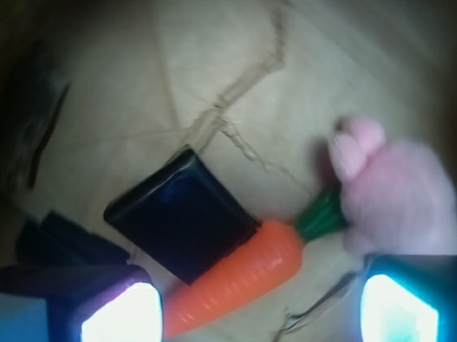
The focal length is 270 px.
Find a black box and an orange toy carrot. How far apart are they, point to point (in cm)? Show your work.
Black box: pixel (180, 215), depth ≈ 11.2 cm
Orange toy carrot: pixel (236, 276), depth ≈ 11.8 cm
Offset across the image ≈ 3.6 cm
Depth offset = 11.8 - 11.2 = 0.6 cm
Total distance = sqrt(offset across the image^2 + depth offset^2) = sqrt(3.6^2 + 0.6^2) = 3.6 cm
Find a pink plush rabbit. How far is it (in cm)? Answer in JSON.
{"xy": [395, 194], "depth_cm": 10.2}
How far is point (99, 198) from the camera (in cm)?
12.5
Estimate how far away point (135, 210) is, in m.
0.110
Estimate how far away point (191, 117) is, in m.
0.121
